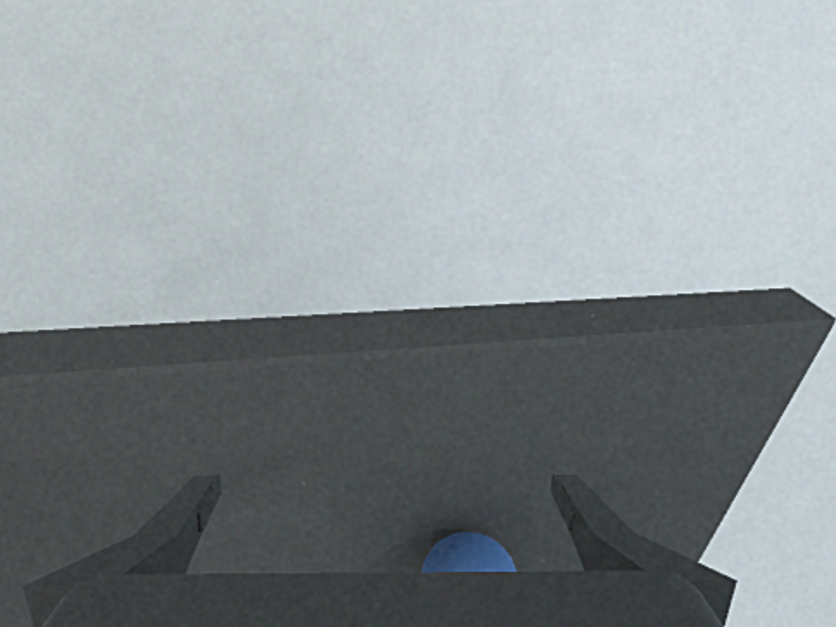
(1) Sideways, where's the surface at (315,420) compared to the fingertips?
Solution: left 3 centimetres
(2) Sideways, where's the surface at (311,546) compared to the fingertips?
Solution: left 3 centimetres
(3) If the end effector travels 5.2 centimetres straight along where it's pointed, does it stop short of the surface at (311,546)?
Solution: yes
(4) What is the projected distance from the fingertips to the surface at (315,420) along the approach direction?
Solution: approx. 6 centimetres
